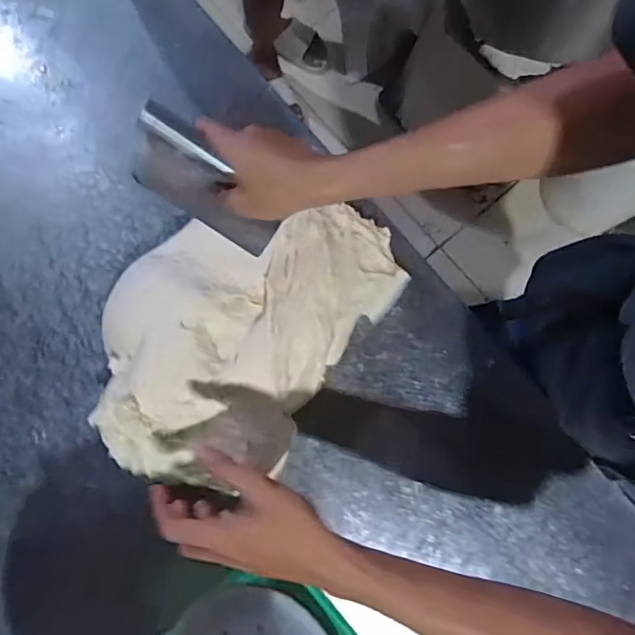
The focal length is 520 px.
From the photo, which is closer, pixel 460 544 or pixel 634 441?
pixel 634 441

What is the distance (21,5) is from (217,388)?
1.905 ft

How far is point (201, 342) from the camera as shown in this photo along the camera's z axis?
20.52 inches

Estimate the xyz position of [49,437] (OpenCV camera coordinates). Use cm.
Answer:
(-30.6, 13.7, 59.1)

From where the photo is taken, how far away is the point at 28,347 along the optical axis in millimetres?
607

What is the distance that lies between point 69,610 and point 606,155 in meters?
0.679

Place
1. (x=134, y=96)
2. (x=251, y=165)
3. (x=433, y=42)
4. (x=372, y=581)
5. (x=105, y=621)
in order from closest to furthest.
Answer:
(x=372, y=581) < (x=251, y=165) < (x=105, y=621) < (x=134, y=96) < (x=433, y=42)

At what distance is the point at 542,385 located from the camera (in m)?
0.611

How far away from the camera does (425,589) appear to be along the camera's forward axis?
14.42 inches

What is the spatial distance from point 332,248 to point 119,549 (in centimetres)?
41.9

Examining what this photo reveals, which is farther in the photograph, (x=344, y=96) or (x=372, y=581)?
(x=344, y=96)

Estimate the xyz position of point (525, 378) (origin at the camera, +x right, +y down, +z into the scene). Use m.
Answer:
(0.247, 0.072, 0.616)

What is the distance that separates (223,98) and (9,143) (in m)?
0.279

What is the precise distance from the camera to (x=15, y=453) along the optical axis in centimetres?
59.0

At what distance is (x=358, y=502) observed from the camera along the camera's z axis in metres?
0.581

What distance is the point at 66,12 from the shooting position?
0.683 metres

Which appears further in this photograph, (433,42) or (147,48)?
(433,42)

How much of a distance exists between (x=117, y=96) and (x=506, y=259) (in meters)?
1.161

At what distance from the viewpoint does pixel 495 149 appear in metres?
0.385

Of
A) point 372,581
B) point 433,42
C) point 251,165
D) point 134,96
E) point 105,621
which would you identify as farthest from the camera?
point 433,42

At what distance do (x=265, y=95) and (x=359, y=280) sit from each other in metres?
0.285

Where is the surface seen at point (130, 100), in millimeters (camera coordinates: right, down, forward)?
(-238, -276, 659)

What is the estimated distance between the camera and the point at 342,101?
1.538m
